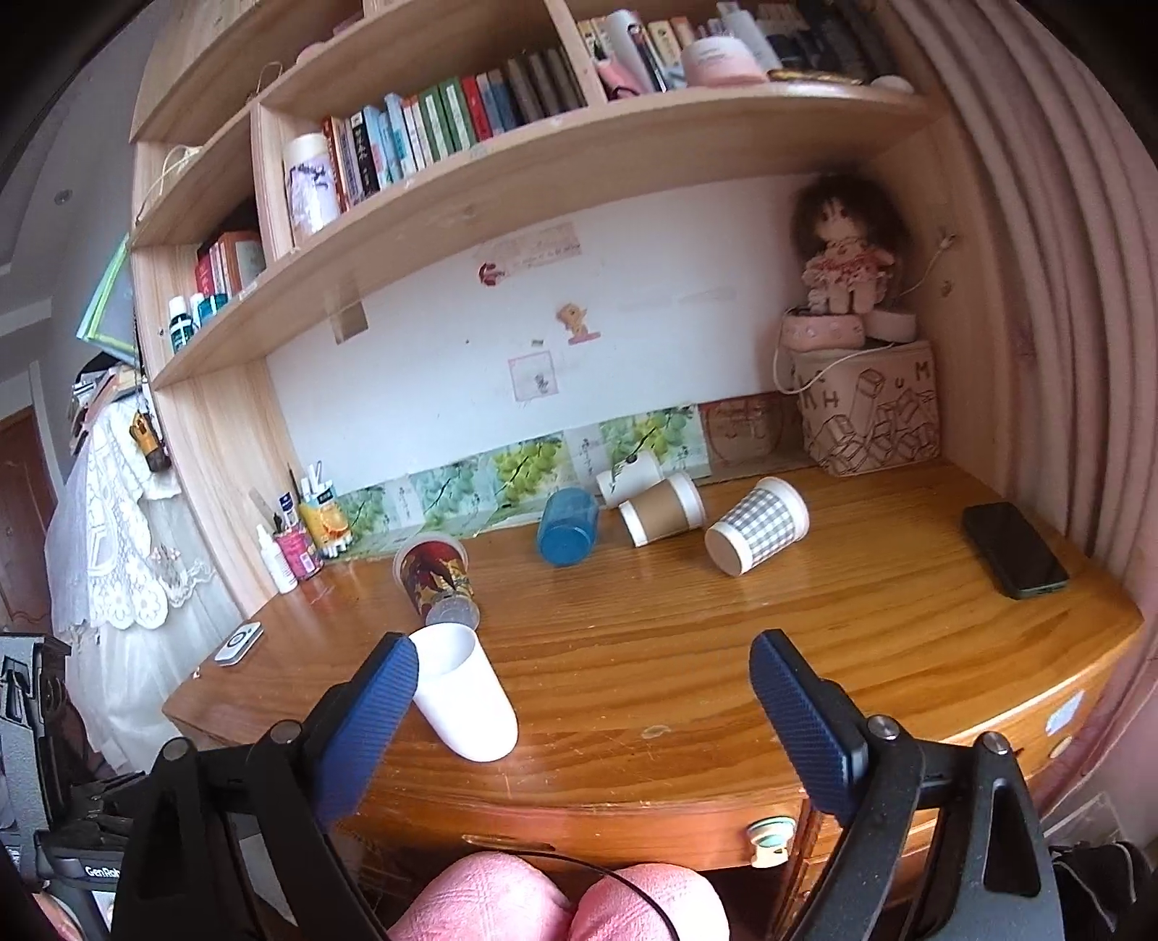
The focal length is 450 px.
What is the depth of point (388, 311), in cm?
66.1
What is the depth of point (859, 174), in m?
0.414
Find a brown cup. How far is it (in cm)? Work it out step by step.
Location: (669, 507)
Edge pixels: (627, 526), (699, 494)
Span in the image = sqrt((699 - 627)^2 + (526 - 494)^2) = 79 px
True span ≈ 8.6 cm
Depth = focal length * true span / span in the image = 450 * 8.6 / 79 = 49.0 cm
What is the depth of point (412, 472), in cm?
77.7
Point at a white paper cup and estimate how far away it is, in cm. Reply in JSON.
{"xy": [460, 697], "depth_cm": 24.7}
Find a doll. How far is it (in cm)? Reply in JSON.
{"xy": [846, 226], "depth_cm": 42.4}
